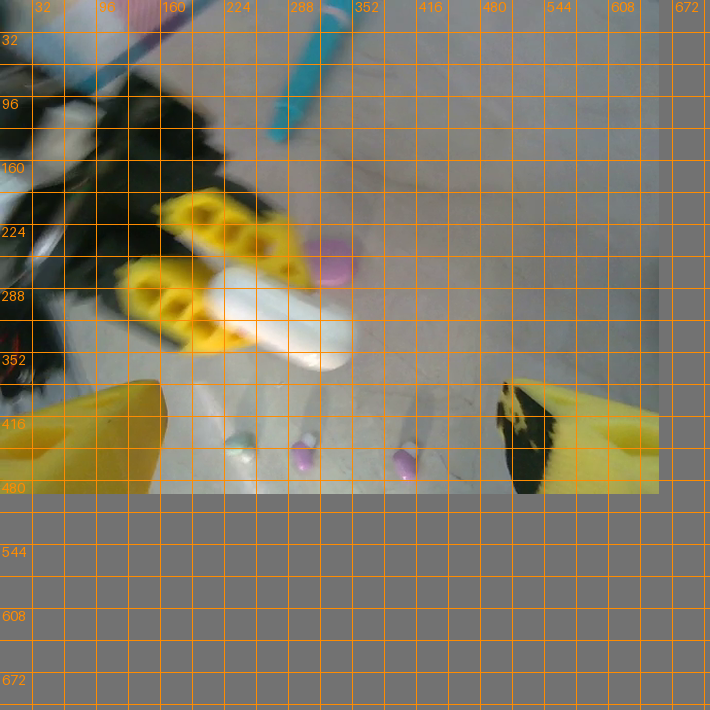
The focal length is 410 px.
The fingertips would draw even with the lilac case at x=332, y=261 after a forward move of 10.2 in.
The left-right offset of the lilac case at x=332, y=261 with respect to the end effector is 0.2 in to the right.
